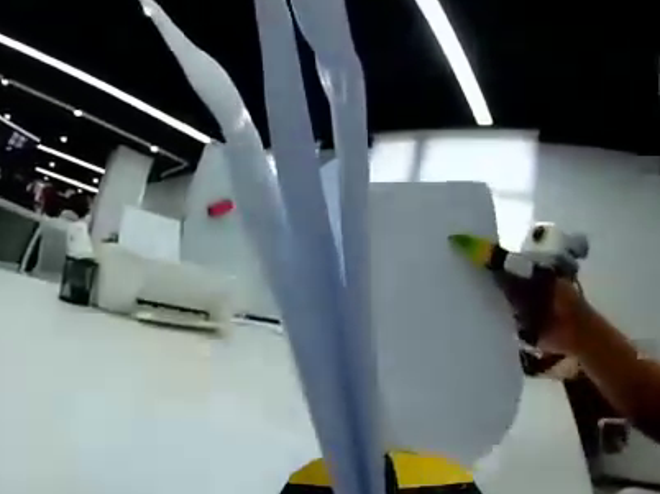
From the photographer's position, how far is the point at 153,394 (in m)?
0.303

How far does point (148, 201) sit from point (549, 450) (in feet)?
21.504

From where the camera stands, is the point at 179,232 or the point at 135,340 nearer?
the point at 135,340

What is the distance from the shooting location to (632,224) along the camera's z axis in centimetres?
184.1

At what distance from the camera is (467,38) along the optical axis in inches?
85.52

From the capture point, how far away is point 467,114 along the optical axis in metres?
3.077

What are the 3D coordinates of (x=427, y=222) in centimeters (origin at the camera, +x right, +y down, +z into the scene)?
(10.0, -2.6, 34.7)

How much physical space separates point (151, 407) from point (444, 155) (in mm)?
3180

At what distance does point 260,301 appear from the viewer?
57.85 inches

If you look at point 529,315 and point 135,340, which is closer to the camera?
point 529,315

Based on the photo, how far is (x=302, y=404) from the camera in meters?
0.409

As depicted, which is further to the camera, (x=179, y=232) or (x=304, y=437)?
(x=179, y=232)

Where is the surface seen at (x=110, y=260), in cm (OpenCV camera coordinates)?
(-46.9, 1.3, 63.1)

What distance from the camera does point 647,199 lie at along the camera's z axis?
1800mm

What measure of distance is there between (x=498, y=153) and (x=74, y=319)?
10.121 ft

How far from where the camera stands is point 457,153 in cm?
295.4

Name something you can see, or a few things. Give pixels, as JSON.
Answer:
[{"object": "paper sheets", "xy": [311, 222]}, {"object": "smooth white table", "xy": [30, 437]}]

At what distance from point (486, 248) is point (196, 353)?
0.479 metres
